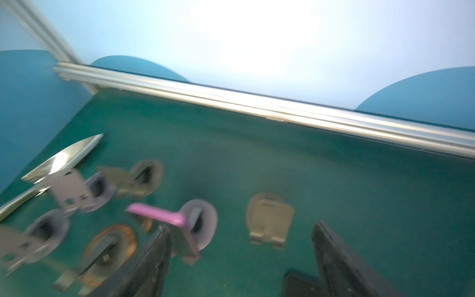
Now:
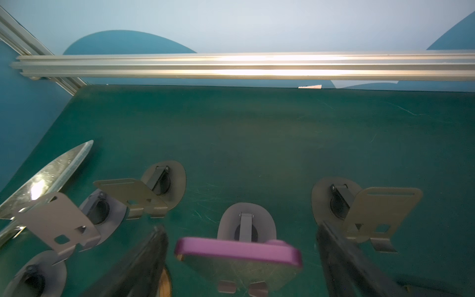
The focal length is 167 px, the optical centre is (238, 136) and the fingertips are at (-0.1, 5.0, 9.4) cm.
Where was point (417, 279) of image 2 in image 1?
[301, 273]
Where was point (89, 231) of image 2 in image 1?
[88, 199]
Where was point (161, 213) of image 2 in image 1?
[139, 197]
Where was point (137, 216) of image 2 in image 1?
[122, 195]
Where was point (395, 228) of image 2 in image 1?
[286, 232]
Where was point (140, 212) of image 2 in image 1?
[124, 193]
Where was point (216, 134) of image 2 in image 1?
[193, 145]
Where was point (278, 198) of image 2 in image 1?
[225, 200]
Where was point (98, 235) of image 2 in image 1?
[93, 203]
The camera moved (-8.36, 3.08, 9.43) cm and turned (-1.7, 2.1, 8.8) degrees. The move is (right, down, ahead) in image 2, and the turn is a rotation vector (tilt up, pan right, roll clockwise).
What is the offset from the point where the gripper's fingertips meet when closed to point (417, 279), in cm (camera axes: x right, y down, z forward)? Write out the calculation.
Same point in image 1: (301, 273)
Lens distortion: small
Corrected for the turn = (301, 273) rotated by (1.7, -2.1, -8.8) degrees = (312, 253)
Parallax in x = 312 − 417 = -105 px
Pixels from centre = 312 − 238 = 74 px
Depth = (focal length × move right − pixels from centre × move ahead) ÷ parallax = (167 × (-8.36) − 74 × 9.43) ÷ (-105) = (-1396.12 − 697.82) ÷ (-105) = -2093.94 ÷ (-105) = 19.9 cm
Right of the camera ≈ 21.3 cm
Down from the camera ≈ 16.1 cm
From the fingertips = (right, down, depth) − fingertips = (21.3, 16.1, 19.9) − (-0.1, 5.0, 9.4) = (21.4, 11.1, 10.5) cm
Between the fingers? no
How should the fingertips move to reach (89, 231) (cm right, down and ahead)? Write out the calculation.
Same point in image 1: (88, 199)
Lens distortion: small, but non-square pixels can throw off triangulation
Depth by eye ≈ 22.3 cm
Right of the camera ≈ -20.1 cm
Down from the camera ≈ 12.0 cm
From the fingertips = (right, down, depth) − fingertips = (-20.1, 12.0, 22.3) − (-0.1, 5.0, 9.4) = (-20.0, 7.0, 12.9) cm
Between the fingers? no
